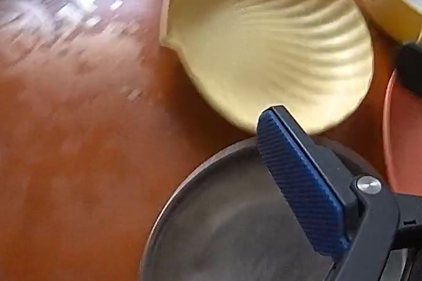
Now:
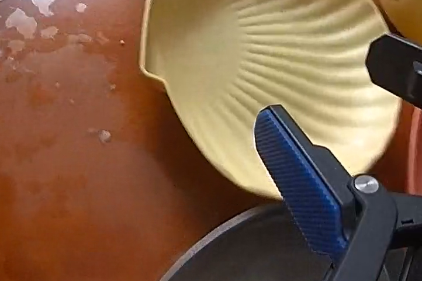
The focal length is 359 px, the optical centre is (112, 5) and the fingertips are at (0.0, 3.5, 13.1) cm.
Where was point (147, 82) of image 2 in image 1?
[167, 56]
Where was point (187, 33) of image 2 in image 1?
[200, 27]
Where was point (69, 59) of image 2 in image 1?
[107, 40]
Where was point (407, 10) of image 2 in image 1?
[384, 8]
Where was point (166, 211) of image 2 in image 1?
[181, 152]
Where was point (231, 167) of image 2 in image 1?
[232, 115]
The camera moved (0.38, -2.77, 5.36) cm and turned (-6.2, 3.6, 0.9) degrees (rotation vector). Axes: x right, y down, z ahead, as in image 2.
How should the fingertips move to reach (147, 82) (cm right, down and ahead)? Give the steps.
Match in image 1: (167, 56)
Lens distortion: small
With the camera's turn undone = (167, 56) rotated by (6.2, -3.6, -0.9) degrees = (144, 16)
Shift in y = 16 - 82 = -66 px
Pixels from centre = 16 - 5 = 11 px
Depth = (focal length × move down - pixels from centre × move ahead) / shift = (359 × (-2.77) - 11 × 5.36) / (-66) = (-994.43 - 58.96) / (-66) = -1053.39 / (-66) = 16.0 cm
Right of the camera = (x - centre x) × depth / focal length = (147 - 112) × 16.0 / 359 = 1.6 cm
Down from the camera = (y - centre y) × depth / focal length = (82 - 5) × 16.0 / 359 = 3.4 cm
From the fingertips = (right, down, depth) - fingertips = (1.6, 3.4, 16.0) - (0.0, 3.5, 13.1) = (1.6, -0.1, 2.9) cm
If I closed now, would that point be between the fingertips? no
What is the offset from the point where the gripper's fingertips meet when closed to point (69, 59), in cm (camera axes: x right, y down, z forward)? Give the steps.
Match in image 1: (107, 40)
Lens distortion: small
With the camera's turn undone = (107, 40) rotated by (6.2, -3.6, -0.9) degrees = (85, 1)
Shift in y = 1 - 59 = -58 px
Pixels from centre = 1 - 5 = -4 px
Depth = (focal length × move down - pixels from centre × move ahead) / shift = (359 × (-2.77) - (-4) × 5.36) / (-58) = (-994.43 - (-21.44)) / (-58) = -972.99 / (-58) = 16.8 cm
Right of the camera = (x - centre x) × depth / focal length = (69 - 112) × 16.8 / 359 = -2.0 cm
Down from the camera = (y - centre y) × depth / focal length = (59 - 5) × 16.8 / 359 = 2.5 cm
From the fingertips = (right, down, depth) - fingertips = (-2.0, 2.5, 16.8) - (0.0, 3.5, 13.1) = (-2.0, -1.0, 3.7) cm
If I closed now, would that point be between the fingertips? no
